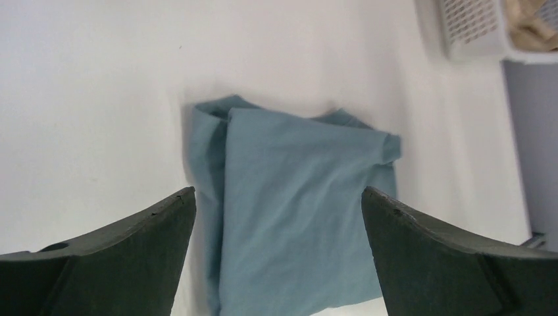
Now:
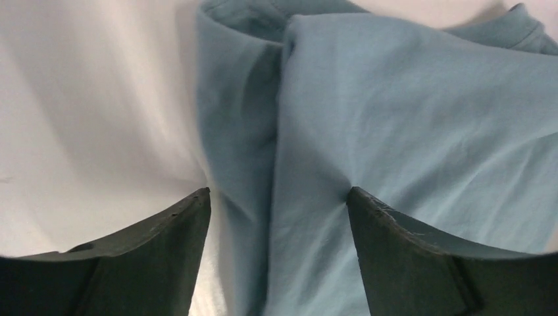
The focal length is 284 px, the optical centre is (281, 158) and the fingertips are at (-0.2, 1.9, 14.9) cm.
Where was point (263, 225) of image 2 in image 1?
[221, 204]
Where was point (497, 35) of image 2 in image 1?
[334, 121]
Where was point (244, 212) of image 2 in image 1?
[210, 198]
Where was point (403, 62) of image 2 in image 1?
[283, 129]
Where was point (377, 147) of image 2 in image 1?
[278, 169]
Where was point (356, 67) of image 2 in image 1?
[260, 131]
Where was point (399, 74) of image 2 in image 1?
[282, 134]
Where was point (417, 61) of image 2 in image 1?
[290, 129]
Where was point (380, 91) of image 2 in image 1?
[274, 141]
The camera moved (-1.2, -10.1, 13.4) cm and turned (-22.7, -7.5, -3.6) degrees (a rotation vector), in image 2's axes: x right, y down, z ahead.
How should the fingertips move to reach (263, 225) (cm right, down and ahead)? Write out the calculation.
In image 1: (221, 204)
Lens distortion: small
With the camera's turn undone = (221, 204) rotated by (22.7, 7.5, 3.6) degrees = (260, 87)
Parallax in y = 87 - 225 = -138 px
Pixels from centre = 87 - 158 = -71 px
Depth = (focal length × move down - pixels from centre × move ahead) / parallax = (284 × (-10.1) - (-71) × 13.4) / (-138) = (-2868.4 - (-951.4)) / (-138) = -1917 / (-138) = 13.9 cm
Right of the camera = (x - centre x) × depth / focal length = (263 - 281) × 13.9 / 284 = -0.9 cm
Down from the camera = (y - centre y) × depth / focal length = (225 - 158) × 13.9 / 284 = 3.3 cm
Offset = (right, down, depth) - fingertips = (-0.9, 3.3, 13.9) - (-0.2, 1.9, 14.9) = (-0.7, 1.4, -1.0) cm
Would closing now pinch that exact spot? yes
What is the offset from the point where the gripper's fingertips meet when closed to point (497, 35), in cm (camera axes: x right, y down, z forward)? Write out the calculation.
In image 1: (334, 121)
Lens distortion: small
With the camera's turn undone = (334, 121) rotated by (22.7, 7.5, 3.6) degrees = (392, -5)
Parallax in x = 392 - 497 = -105 px
Pixels from centre = 392 - 281 = 111 px
Depth = (focal length × move right - pixels from centre × move ahead) / parallax = (284 × (-1.2) - 111 × 13.4) / (-105) = (-340.8 - 1487.4) / (-105) = -1828.2 / (-105) = 17.4 cm
Right of the camera ≈ 13.5 cm
Down from the camera ≈ -7.6 cm
Offset = (right, down, depth) - fingertips = (13.5, -7.6, 17.4) - (-0.2, 1.9, 14.9) = (13.7, -9.5, 2.5) cm
Would closing now pinch that exact spot? no
